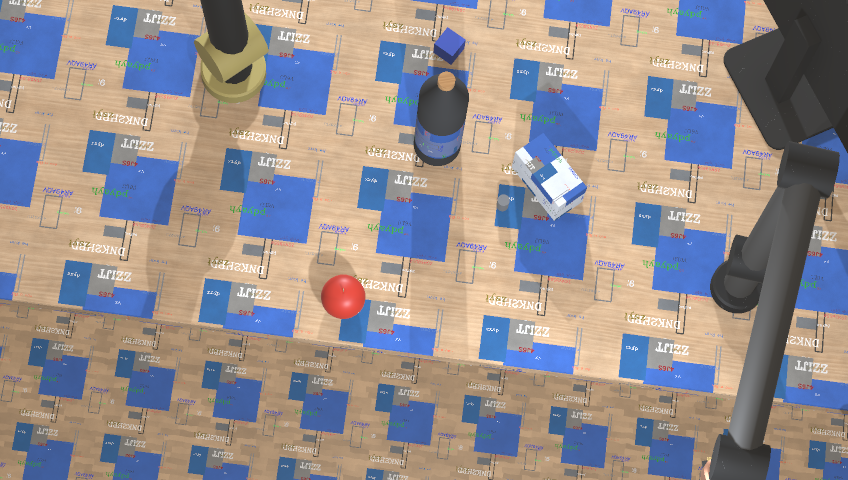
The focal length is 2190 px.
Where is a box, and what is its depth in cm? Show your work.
Location: (549, 176)
Endpoints: (524, 146), (573, 207)
Apparent size = √((573 − 524)² + (207 − 146)²) = 78 px
Physical size ≈ 14.2 cm
Distance from the camera = focal length × physical size / apparent size = 2190 × 14.2 / 78 = 398.7 cm
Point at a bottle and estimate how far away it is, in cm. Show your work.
Location: (440, 119)
Endpoints: (417, 116), (464, 121)
Apparent size = √((464 − 417)² + (121 − 116)²) = 47 px
Physical size ≈ 8.3 cm
Distance from the camera = focal length × physical size / apparent size = 2190 × 8.3 / 47 = 386.7 cm
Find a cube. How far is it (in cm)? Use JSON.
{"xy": [449, 46], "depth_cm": 408.1}
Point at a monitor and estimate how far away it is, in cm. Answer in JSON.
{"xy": [796, 72], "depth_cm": 397.0}
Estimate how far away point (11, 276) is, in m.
3.946
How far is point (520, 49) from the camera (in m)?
4.132
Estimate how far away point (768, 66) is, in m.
4.133
